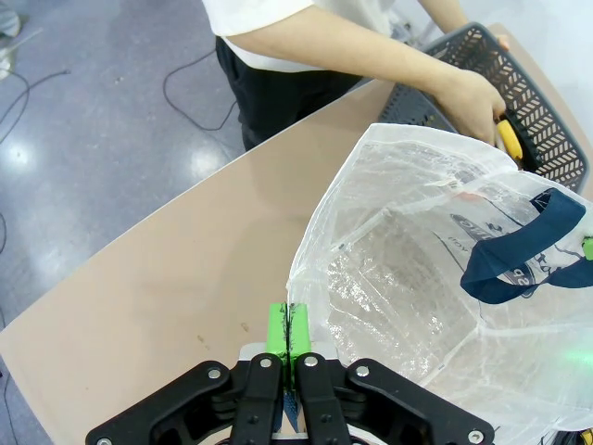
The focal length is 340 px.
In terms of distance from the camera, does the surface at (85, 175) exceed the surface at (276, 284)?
yes
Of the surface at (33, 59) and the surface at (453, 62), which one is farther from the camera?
the surface at (33, 59)
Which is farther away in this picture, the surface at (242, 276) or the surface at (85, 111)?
the surface at (85, 111)
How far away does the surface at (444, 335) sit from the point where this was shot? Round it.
0.41 m
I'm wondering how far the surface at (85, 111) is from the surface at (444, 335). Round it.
1.63 m
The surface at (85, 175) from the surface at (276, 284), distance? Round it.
1.25 m
